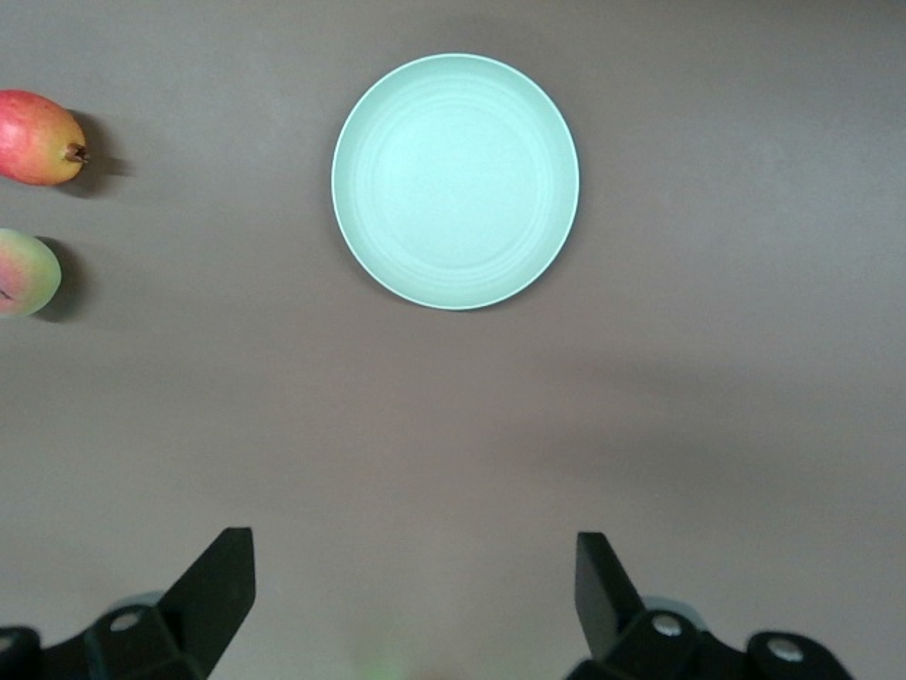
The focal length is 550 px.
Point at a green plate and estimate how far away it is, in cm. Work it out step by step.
Position in the image: (457, 163)
Endpoints: (367, 92), (544, 270)
Apparent size = sqrt((544 - 367)**2 + (270 - 92)**2) = 251 px
Physical size ~ 22.7 cm
Distance from the camera = focal length * physical size / apparent size = 550 * 22.7 / 251 = 49.7 cm
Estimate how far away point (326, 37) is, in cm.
49.7
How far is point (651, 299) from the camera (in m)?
0.542
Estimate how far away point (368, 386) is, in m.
0.568
